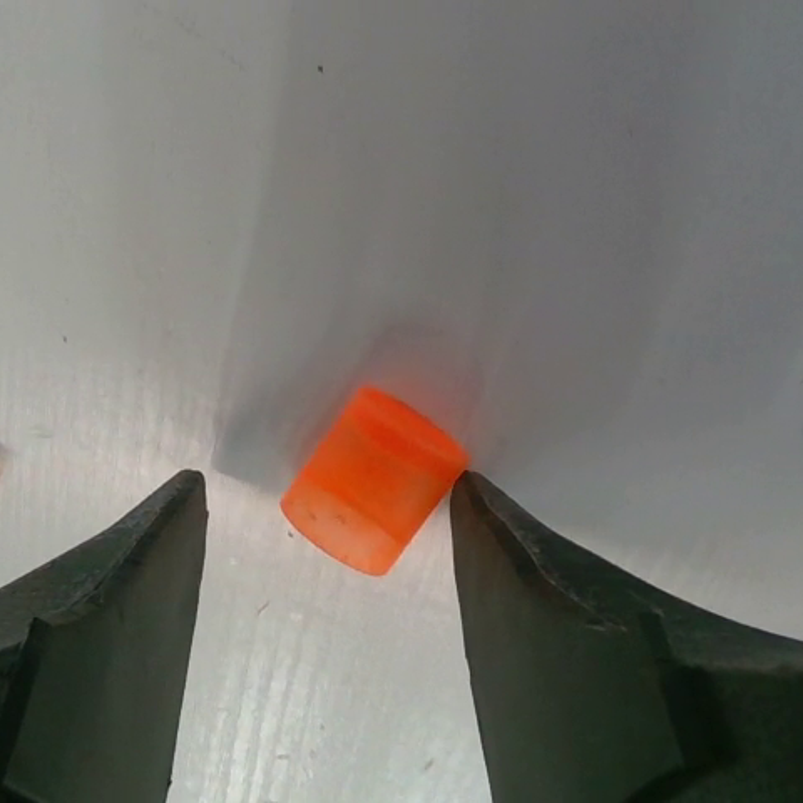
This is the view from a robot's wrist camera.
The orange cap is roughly 2.6 cm across.
